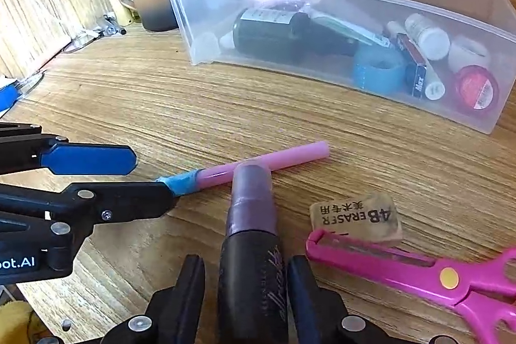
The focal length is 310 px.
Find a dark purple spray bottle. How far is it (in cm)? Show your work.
Position in the image: (251, 258)
Endpoints: (220, 257), (282, 257)
Size in pixels = 282 - 220 = 62 px
Physical size ~ 2.2 cm
Distance = focal length * physical size / size in pixels = 310 * 2.2 / 62 = 11.0 cm
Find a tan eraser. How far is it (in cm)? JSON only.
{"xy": [357, 215], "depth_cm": 13.0}
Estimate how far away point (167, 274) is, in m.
0.140
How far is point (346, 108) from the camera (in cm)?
19.3
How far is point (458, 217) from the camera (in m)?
0.129
